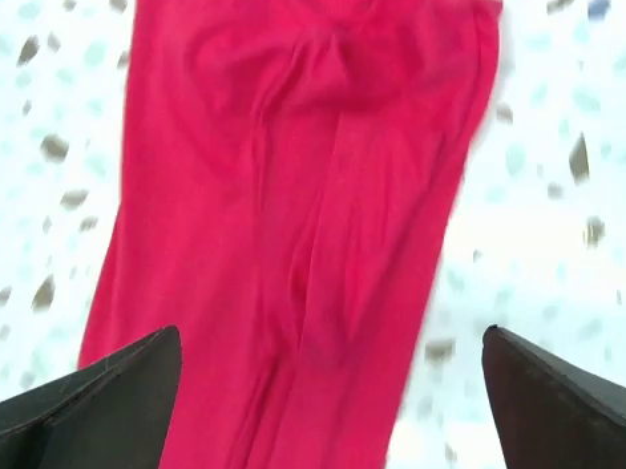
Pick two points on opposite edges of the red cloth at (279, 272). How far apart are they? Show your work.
Physical size ≈ 20.2 cm
Edges: (111, 246), (427, 296)
Size in the image = √((427 - 111)² + (296 - 246)²) = 320 px
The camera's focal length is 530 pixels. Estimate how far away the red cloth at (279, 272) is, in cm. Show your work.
Distance = focal length · physical size / size in the image = 530 · 20.2 / 320 = 33.5 cm
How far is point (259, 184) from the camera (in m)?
0.313
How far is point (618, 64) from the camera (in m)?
0.299
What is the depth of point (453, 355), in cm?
31.5
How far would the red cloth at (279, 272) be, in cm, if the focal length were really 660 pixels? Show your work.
Distance = focal length · physical size / size in the image = 660 · 20.2 / 320 = 41.7 cm
